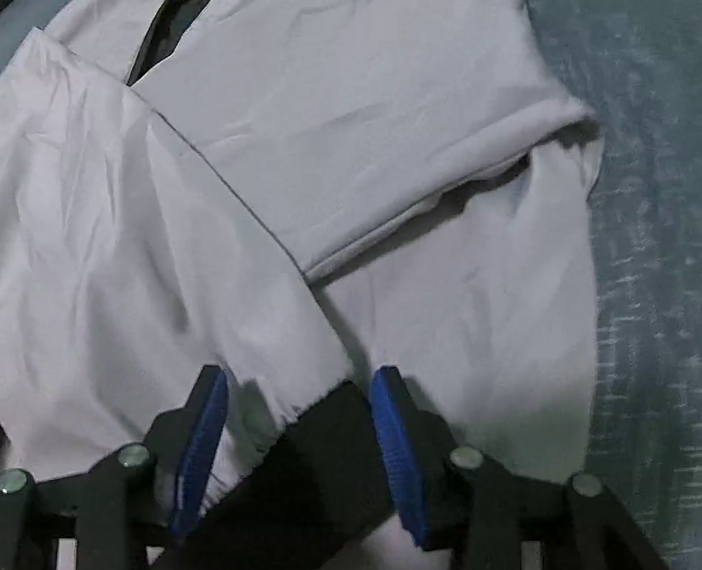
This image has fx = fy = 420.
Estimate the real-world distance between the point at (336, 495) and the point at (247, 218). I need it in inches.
around 3.9 in
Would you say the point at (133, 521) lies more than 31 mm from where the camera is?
yes
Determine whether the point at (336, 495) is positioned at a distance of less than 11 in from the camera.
yes
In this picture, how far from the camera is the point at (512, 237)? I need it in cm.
around 12.8 cm
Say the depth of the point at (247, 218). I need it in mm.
around 150 mm
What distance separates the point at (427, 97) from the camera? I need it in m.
around 0.154 m
